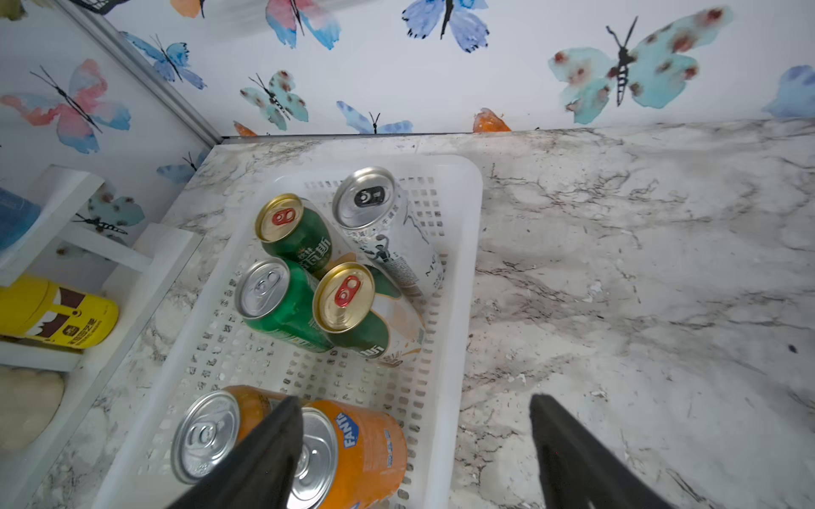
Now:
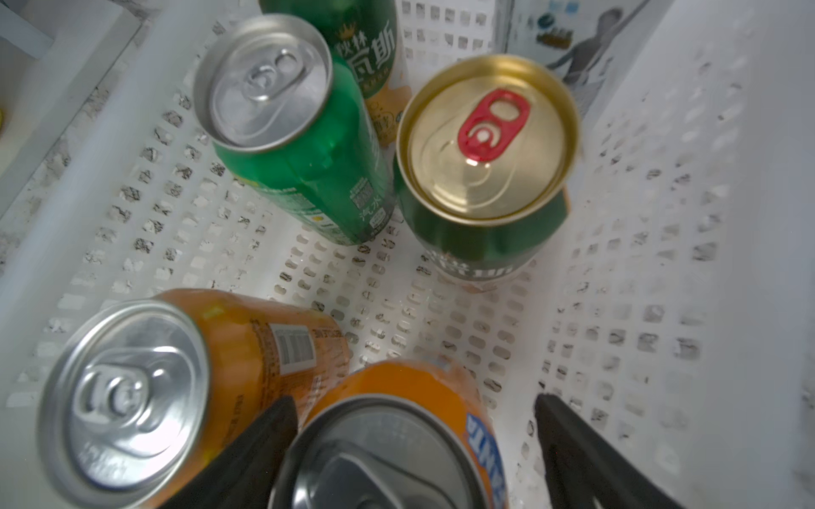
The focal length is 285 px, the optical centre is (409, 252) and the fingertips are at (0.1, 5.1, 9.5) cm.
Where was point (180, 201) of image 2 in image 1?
[225, 345]
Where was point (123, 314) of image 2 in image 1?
[207, 399]
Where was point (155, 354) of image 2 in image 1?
[220, 415]
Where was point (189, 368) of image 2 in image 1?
[232, 420]
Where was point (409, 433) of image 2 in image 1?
[314, 421]
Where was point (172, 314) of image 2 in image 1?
[228, 396]
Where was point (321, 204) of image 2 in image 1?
[296, 332]
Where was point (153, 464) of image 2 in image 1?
[215, 460]
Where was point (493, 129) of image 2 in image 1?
[347, 292]
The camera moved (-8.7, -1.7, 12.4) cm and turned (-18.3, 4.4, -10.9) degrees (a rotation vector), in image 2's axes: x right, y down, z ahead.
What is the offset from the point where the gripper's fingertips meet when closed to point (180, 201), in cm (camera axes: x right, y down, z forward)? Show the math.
Match in image 1: (225, 345)
Lens distortion: small, but non-square pixels can throw off triangulation
Estimated depth: about 15.0 cm
Right of the camera: about -12.1 cm
Down from the camera: about -2.5 cm
Offset = (right, down, depth) - fingertips = (-12.1, -2.5, 15.0) - (0.1, 5.1, 9.5) = (-12.2, -7.6, 5.5) cm
Is that point where the fingertips would close? no
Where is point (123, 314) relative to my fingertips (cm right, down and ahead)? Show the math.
Match in image 1: (207, 399)
Lens distortion: small, but non-square pixels can throw off triangulation
Estimated depth: about 8.3 cm
Right of the camera = (x - centre x) * depth / focal length = (123 - 409) * 8.3 / 285 = -8.3 cm
Down from the camera = (y - centre y) * depth / focal length = (314 - 252) * 8.3 / 285 = 1.8 cm
Offset = (right, down, depth) - fingertips = (-8.3, 1.8, 8.3) - (0.1, 5.1, 9.5) = (-8.4, -3.3, -1.2) cm
Is that point where the fingertips would close? no
